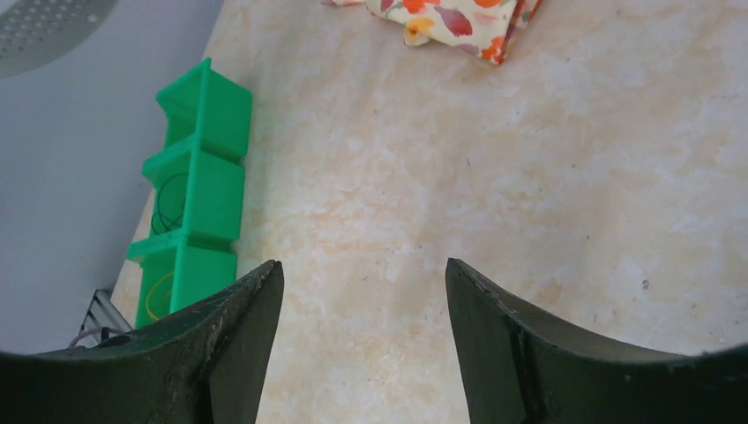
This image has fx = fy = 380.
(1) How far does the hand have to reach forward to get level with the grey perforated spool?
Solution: 12 centimeters
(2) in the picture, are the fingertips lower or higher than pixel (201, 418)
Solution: higher
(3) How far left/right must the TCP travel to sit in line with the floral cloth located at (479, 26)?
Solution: right 9 centimeters
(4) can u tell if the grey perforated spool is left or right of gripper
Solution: left
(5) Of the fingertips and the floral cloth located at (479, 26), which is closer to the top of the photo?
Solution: the floral cloth located at (479, 26)
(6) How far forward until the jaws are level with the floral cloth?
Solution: 24 centimeters
